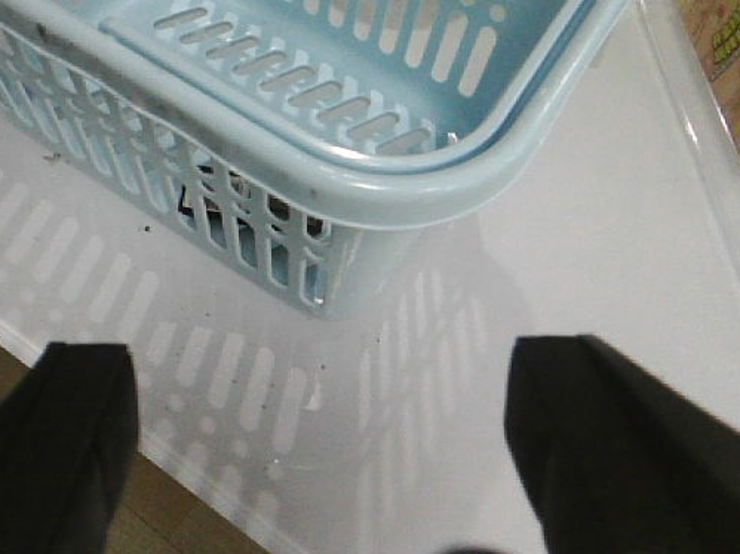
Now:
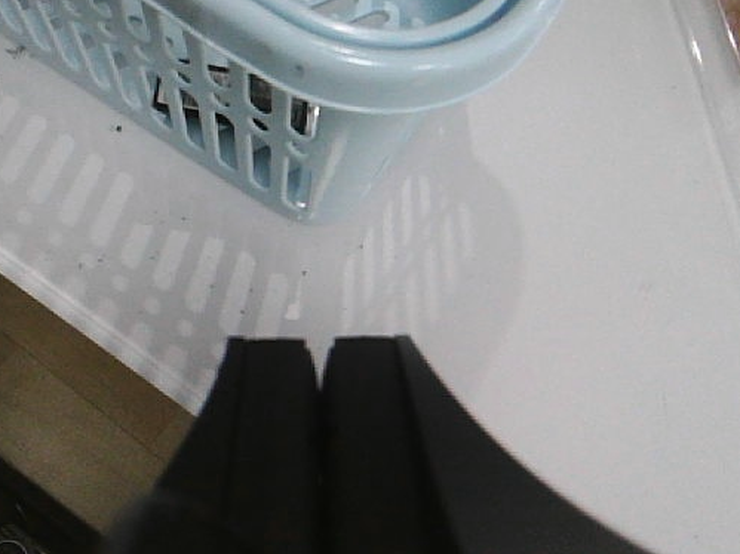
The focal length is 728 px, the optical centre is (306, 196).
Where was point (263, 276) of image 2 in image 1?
[283, 370]
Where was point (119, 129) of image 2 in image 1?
[146, 229]
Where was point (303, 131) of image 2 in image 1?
[318, 234]
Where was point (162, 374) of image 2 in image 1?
[186, 470]
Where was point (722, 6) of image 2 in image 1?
[718, 102]
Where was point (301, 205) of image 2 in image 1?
[318, 301]
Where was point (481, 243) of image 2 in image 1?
[494, 336]
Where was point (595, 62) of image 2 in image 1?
[598, 157]
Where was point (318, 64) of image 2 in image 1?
[330, 189]
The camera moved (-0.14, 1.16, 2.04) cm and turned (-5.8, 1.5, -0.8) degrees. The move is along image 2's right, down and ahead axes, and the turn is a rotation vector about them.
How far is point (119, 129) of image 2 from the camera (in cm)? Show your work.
In image 1: (146, 229)
Lens distortion: small
With the camera's turn undone = (146, 229) rotated by (5.8, -1.5, 0.8) degrees = (126, 153)
Parallax in y = 153 - 129 = 24 px
Pixels from centre = 153 - 196 = -43 px
Depth = (focal length × move down - pixels from centre × move ahead) / parallax = (728 × 1.16 - (-43) × 2.04) / 24 = (844.48 - (-87.72)) / 24 = 932.2 / 24 = 38.8 cm
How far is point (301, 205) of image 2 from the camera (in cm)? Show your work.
In image 1: (318, 301)
Lens distortion: small
With the camera's turn undone = (318, 301) rotated by (5.8, -1.5, 0.8) degrees = (298, 227)
Parallax in y = 227 - 205 = 22 px
Pixels from centre = 227 - 196 = 31 px
Depth = (focal length × move down - pixels from centre × move ahead) / parallax = (728 × 1.16 - 31 × 2.04) / 22 = (844.48 - 63.24) / 22 = 781.24 / 22 = 35.5 cm
